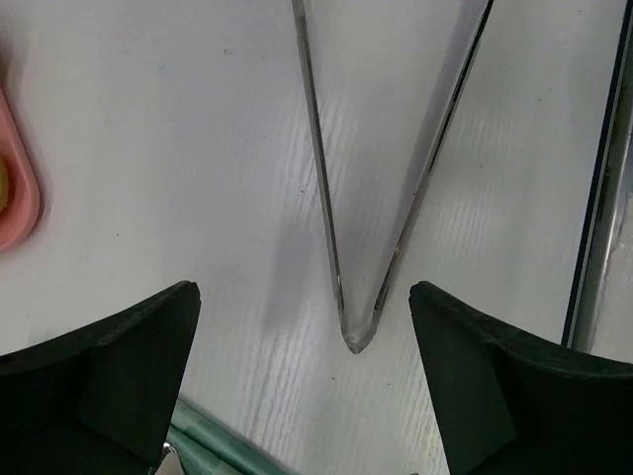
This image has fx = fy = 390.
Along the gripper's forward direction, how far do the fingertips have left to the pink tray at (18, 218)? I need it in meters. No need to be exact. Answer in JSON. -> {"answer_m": 0.09}
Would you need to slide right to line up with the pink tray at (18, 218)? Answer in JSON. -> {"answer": false}
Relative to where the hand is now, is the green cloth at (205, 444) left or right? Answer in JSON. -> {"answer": "left"}
